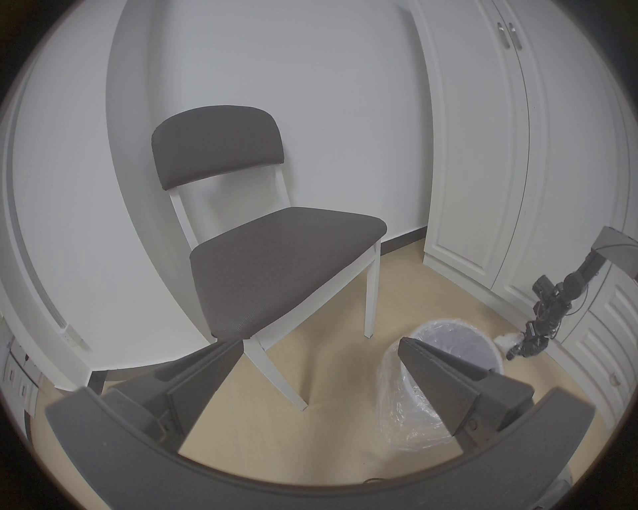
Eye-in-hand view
How far back from the lens is the spot at pixel (284, 265)? Round it. Don't use digits. Answer: twenty-six centimetres
What distance is the spot at pixel (357, 378) from the camera at? Round it. Don't use digits. Answer: forty-six centimetres
Camera distance of the spot at pixel (350, 326)? Round it. Don't use digits. Answer: sixty-four centimetres
In this image, is the spot at pixel (388, 105) over 200 centimetres away from the camera? Yes or no? Answer: no
How far off is the spot at pixel (388, 105) from the spot at pixel (397, 203)? Round it. Don't use digits. Answer: fifty-three centimetres
Please report the distance between the lens and the spot at pixel (454, 249). Round it. Don't use digits. Answer: sixty-seven centimetres
